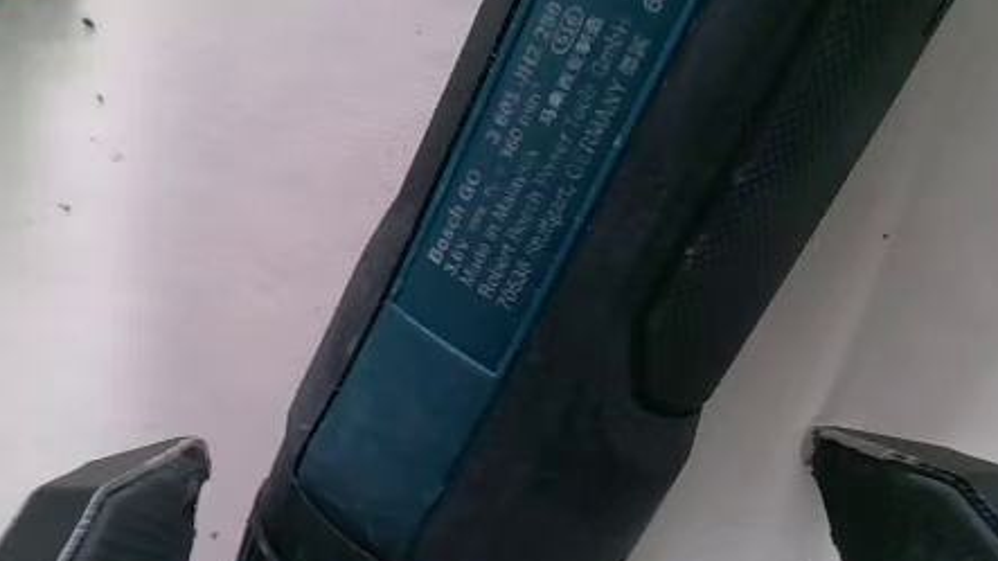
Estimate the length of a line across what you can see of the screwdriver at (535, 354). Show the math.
Physical span ≈ 3.6 cm
Endpoints: (365, 255), (689, 445)
Span in pixels = sqrt((689 - 365)^2 + (445 - 255)^2) = 376 px
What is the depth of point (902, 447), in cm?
9.2
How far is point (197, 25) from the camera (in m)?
0.103
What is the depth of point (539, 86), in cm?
7.2
